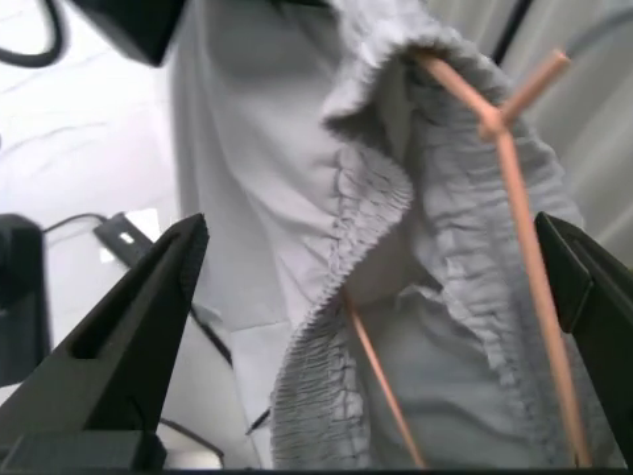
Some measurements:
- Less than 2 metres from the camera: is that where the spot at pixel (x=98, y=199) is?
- yes
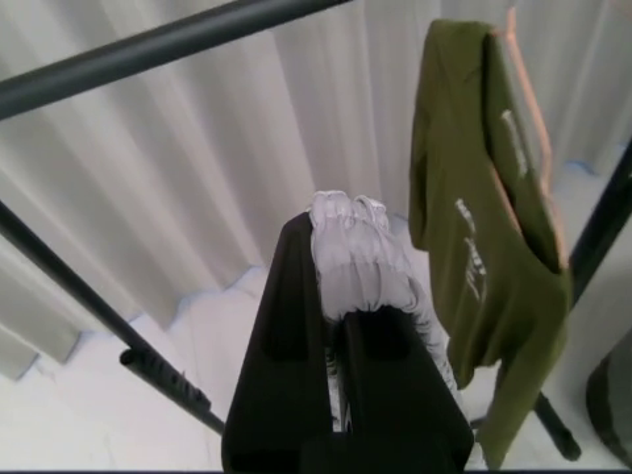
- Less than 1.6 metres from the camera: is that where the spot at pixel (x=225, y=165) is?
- yes
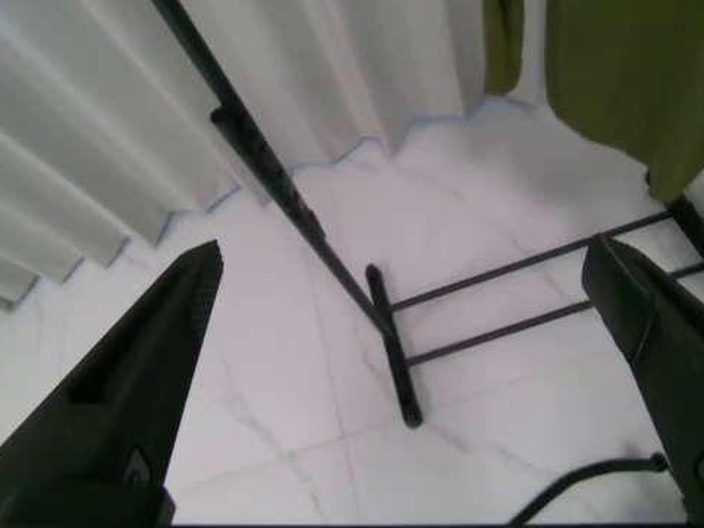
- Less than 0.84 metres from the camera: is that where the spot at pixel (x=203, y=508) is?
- no
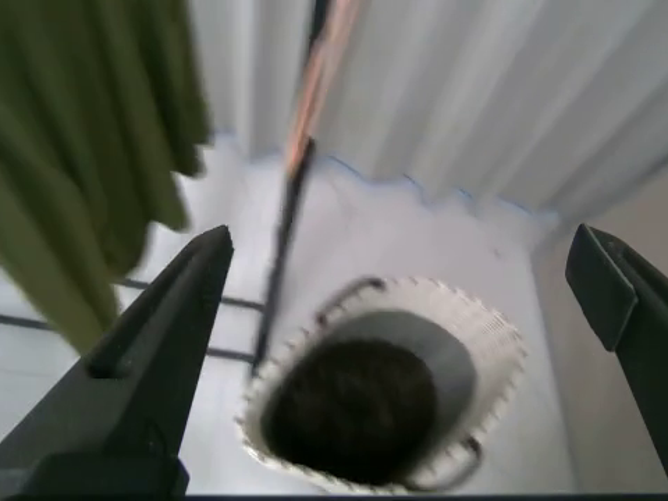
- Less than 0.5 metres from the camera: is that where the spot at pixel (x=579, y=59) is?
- no
